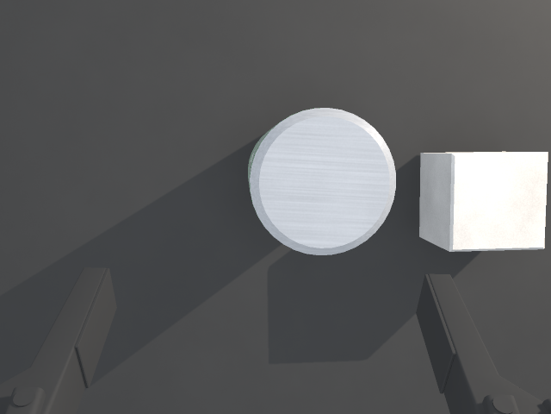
What depth does the camera see the can @ (322, 181) at in inches? Just the number.
9.2
Of the two, the block @ (483, 200) and the spot at (370, 255), which is closest to the camera?
block @ (483, 200)
Is distance camera to the spot at (260, 223) smaller than 30 in? (yes/no)
yes
In this image, which is closer: the spot at (193, 198) or the spot at (41, 371)?
spot at (41, 371)
Tell me the distance between the camera and the spot at (375, 255). Answer in inches. Just the number.
14.4
Need depth of the spot at (98, 391) from the camera. Answer in inches. Just the number.
14.3
